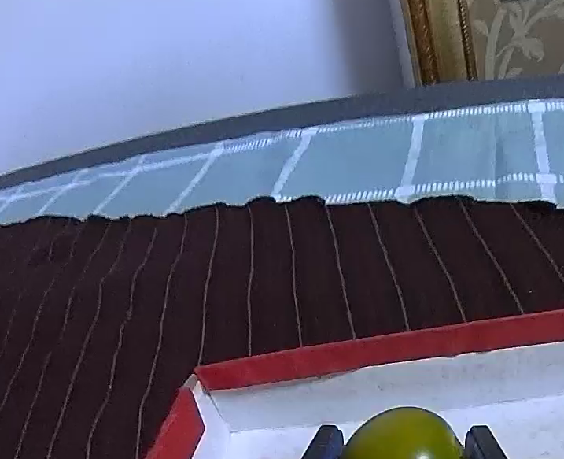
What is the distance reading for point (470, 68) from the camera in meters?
0.720

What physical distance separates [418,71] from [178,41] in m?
0.341

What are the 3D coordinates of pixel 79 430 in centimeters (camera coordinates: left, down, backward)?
(9.9, 8.9, -25.4)

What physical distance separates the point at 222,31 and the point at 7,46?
34.1 centimetres

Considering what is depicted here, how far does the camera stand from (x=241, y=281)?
31.7cm

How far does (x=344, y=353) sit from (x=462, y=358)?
41 mm

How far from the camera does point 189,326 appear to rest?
0.977 feet

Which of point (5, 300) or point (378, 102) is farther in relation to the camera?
point (378, 102)

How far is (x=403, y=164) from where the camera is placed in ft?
1.304

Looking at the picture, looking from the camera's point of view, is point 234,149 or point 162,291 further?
point 234,149

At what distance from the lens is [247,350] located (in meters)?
0.270

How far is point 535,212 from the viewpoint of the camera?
0.293 metres

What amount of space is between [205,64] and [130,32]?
12.4 cm

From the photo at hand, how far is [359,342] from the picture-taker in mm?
196

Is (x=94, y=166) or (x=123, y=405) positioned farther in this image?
(x=94, y=166)

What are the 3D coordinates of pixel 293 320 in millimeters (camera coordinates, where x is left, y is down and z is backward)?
(-5, 43, -276)

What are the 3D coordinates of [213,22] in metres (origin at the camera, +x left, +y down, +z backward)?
(0.105, -0.292, -0.799)

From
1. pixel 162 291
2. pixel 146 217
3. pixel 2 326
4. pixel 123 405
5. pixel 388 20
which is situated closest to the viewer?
pixel 123 405

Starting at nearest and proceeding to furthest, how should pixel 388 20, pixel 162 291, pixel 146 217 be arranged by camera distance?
pixel 162 291 < pixel 146 217 < pixel 388 20

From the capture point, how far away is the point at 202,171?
49.2 cm

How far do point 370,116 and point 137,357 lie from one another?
0.969 feet

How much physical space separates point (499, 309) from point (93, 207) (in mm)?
374

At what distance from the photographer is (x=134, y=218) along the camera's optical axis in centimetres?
43.8
